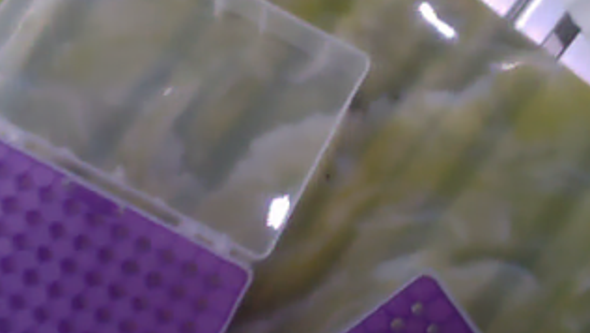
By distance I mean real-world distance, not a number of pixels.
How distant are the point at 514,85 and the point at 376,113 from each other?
5.6 cm

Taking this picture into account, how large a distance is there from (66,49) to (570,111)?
0.652 feet

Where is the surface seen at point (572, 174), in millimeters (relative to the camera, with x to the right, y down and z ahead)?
(109, 3, 329)

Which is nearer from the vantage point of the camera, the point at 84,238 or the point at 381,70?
the point at 84,238

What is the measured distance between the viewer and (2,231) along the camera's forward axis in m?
0.284

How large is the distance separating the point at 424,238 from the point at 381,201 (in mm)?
22

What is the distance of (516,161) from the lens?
12.97 inches

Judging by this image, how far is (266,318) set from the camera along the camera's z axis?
0.326 metres

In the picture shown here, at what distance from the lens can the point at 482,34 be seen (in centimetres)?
33.3

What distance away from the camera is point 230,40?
333 mm

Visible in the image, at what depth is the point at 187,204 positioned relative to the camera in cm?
32.9

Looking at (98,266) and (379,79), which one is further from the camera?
(379,79)

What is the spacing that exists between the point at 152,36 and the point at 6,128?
6.6cm

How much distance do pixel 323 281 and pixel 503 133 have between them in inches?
3.60

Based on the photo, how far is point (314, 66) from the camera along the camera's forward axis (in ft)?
1.089

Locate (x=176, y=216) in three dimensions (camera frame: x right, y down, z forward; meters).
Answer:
(-0.046, 0.019, 0.327)

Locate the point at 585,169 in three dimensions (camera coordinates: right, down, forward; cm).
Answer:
(11.4, 0.1, 32.9)

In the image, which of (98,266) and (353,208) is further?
(353,208)

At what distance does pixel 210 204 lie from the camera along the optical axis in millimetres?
329

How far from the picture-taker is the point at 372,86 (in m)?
0.332

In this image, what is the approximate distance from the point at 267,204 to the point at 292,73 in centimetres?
5.2
